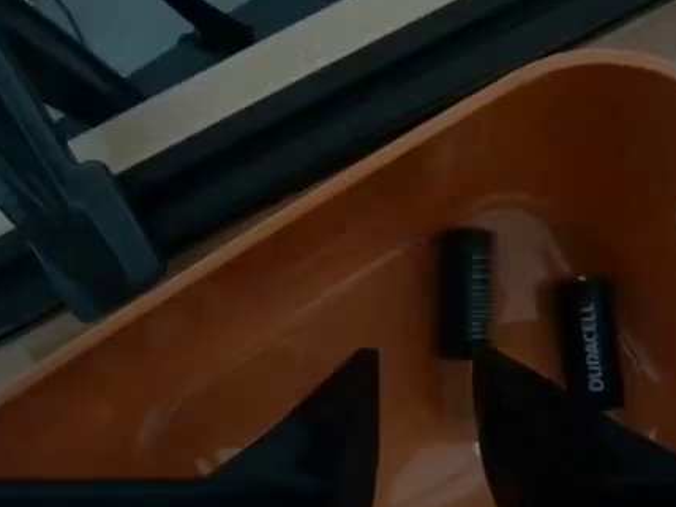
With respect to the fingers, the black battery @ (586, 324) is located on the right.
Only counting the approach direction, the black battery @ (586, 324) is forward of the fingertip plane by 0.7 in.
